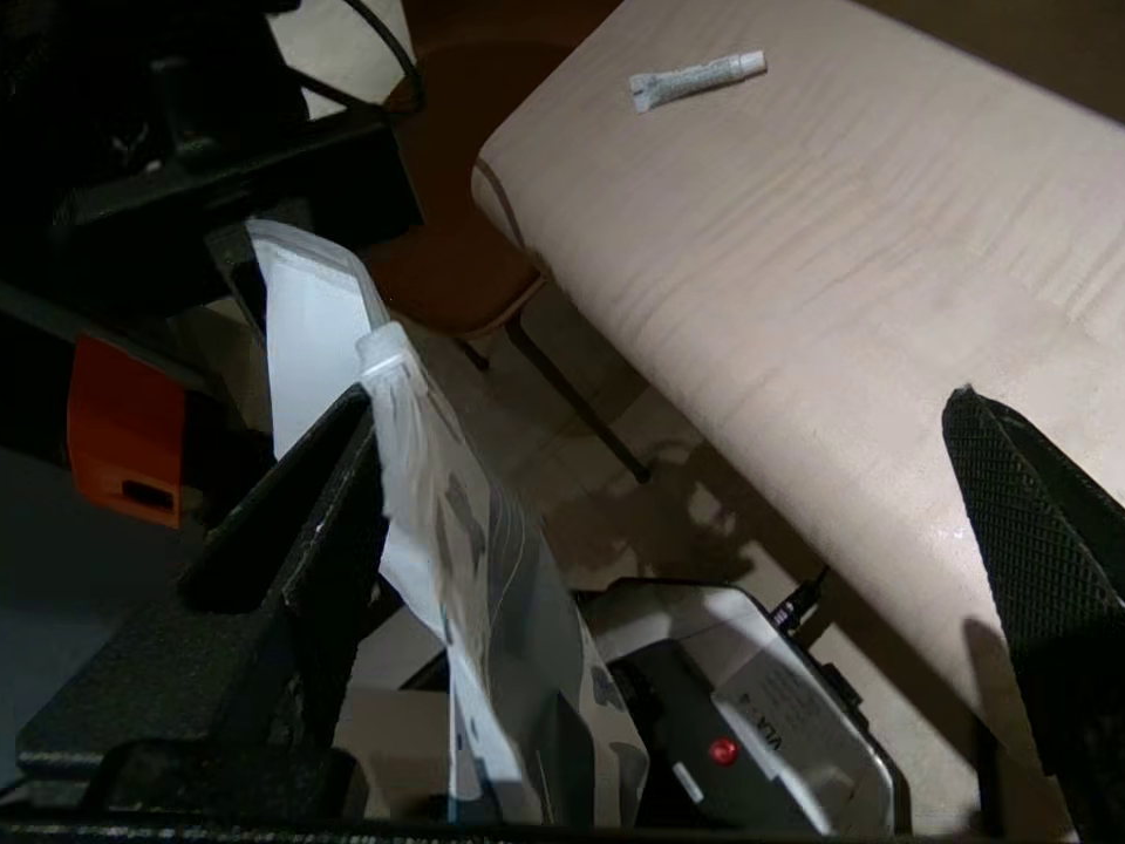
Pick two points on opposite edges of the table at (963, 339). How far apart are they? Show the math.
True size: about 23.1 cm
Edges: (851, 585), (1071, 103)
Size in pixels = sqrt((1071 - 851)^2 + (585 - 103)^2) = 530 px
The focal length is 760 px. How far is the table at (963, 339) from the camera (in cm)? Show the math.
Distance = focal length * true size / size in pixels = 760 * 23.1 / 530 = 33.1 cm
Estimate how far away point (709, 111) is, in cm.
41.4
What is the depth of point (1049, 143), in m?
0.328
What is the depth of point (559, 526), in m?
1.245
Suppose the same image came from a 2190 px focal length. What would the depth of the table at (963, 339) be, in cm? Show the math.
Distance = focal length * true size / size in pixels = 2190 * 23.1 / 530 = 95.5 cm
